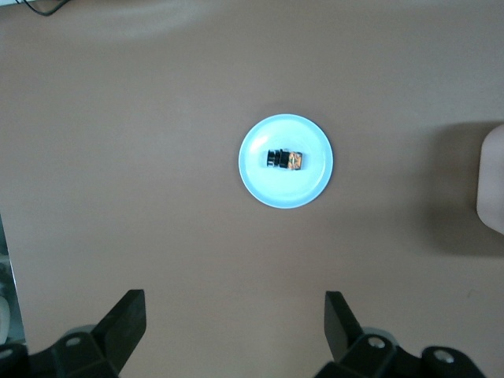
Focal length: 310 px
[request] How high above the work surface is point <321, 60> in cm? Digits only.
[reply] 0.0
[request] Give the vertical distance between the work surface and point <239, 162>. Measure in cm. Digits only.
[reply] 1.7
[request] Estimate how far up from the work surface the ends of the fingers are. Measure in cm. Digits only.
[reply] 47.2
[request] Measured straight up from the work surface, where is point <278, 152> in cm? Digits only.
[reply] 2.3
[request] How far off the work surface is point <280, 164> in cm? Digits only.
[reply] 3.0
